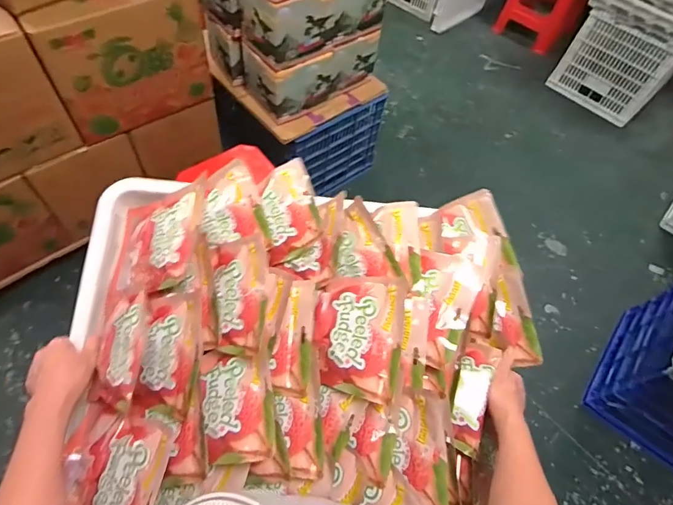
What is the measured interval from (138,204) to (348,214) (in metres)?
0.342

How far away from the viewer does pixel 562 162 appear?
2.074m

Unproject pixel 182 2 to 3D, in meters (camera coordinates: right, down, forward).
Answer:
(-0.434, -0.702, 1.146)

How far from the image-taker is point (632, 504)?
1.322m

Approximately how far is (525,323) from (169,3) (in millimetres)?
1191

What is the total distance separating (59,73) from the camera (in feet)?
3.571

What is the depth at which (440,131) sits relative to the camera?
2.112m

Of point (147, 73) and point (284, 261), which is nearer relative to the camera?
point (284, 261)

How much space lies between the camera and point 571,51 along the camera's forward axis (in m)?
2.313

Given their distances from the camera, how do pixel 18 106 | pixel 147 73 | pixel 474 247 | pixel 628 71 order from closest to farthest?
pixel 474 247, pixel 18 106, pixel 147 73, pixel 628 71

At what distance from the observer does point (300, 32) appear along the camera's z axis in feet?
4.073

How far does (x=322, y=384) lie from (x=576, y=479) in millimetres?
1228

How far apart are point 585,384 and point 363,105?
51.38 inches

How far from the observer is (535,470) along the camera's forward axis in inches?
18.59

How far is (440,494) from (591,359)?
4.417ft

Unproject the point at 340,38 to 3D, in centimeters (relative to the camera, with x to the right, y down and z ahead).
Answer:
(1.1, -70.9, 138.2)

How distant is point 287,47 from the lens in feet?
4.097

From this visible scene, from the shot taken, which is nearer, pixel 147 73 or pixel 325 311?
pixel 325 311

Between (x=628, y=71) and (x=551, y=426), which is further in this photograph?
(x=628, y=71)

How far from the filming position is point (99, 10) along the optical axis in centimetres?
106.6

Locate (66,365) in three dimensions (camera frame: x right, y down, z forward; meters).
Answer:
(-0.330, 0.137, 0.490)

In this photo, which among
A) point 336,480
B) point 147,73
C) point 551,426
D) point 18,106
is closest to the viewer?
point 336,480

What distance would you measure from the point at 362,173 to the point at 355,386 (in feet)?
5.077
